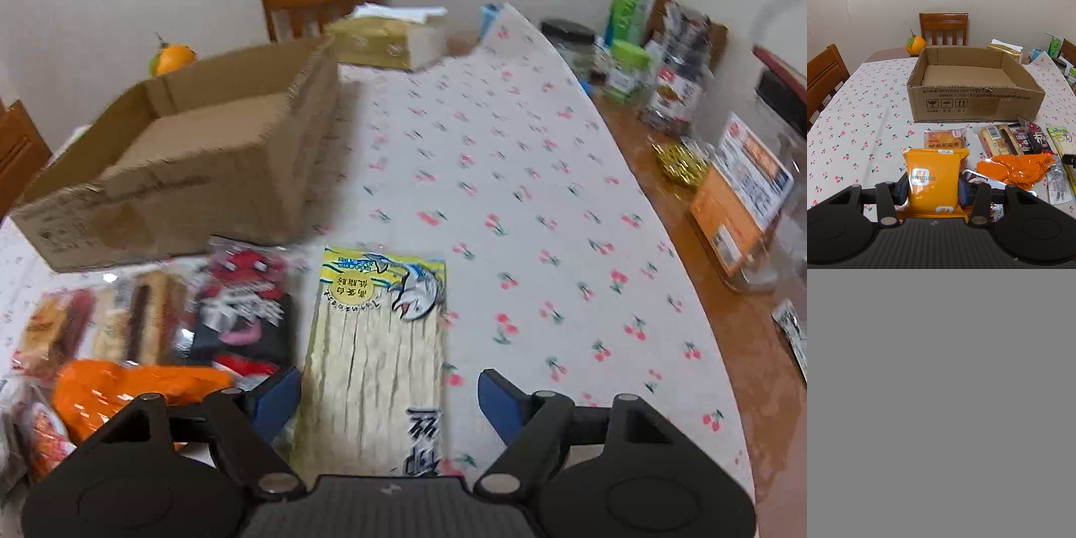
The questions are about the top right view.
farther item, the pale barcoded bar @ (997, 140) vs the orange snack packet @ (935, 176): pale barcoded bar
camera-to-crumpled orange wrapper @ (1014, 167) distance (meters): 0.19
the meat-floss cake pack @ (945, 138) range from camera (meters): 0.23
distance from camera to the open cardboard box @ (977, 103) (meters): 0.25
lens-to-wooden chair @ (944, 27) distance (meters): 1.01
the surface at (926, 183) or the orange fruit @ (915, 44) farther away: orange fruit @ (915, 44)
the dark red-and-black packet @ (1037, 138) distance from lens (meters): 0.23
